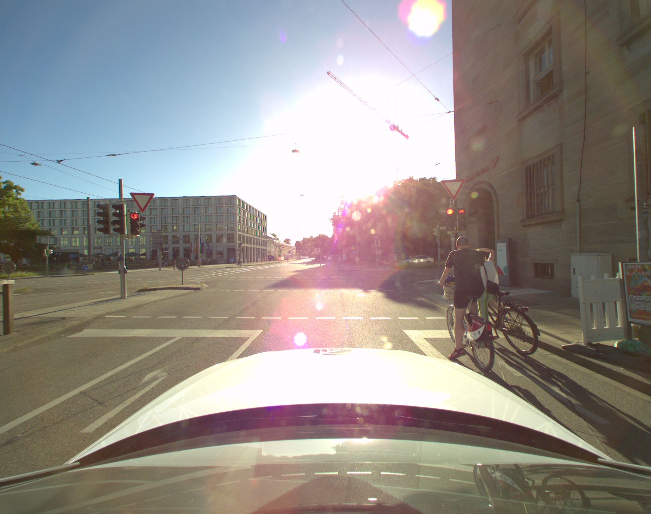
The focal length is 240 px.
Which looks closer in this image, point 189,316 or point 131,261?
point 189,316

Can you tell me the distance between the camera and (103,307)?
7.52 meters

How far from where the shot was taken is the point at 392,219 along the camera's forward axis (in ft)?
140

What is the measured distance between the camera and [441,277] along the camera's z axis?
4179 millimetres

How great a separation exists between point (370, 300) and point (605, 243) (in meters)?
6.73

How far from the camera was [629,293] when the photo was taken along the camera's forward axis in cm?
360

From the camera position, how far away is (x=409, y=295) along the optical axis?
9859 mm

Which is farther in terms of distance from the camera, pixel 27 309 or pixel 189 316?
pixel 27 309

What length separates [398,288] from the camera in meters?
12.0

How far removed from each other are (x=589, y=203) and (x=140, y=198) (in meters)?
14.8

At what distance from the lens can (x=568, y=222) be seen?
7.66m

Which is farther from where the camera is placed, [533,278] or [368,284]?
[368,284]

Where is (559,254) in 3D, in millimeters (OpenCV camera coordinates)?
(7529, -33, 7977)

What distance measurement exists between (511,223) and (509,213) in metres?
0.47

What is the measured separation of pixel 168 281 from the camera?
57.3 feet

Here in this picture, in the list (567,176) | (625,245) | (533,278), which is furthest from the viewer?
(533,278)

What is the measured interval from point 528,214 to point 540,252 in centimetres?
147

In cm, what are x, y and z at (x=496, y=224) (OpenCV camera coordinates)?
(750, -140, 1099)

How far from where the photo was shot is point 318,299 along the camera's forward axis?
901cm

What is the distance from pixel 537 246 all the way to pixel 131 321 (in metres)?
12.9

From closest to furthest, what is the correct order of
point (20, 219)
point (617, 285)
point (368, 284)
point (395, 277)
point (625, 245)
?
point (617, 285) → point (625, 245) → point (368, 284) → point (395, 277) → point (20, 219)

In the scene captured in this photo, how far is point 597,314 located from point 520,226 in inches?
288

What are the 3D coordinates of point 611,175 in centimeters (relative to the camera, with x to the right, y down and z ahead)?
(745, -209, 644)
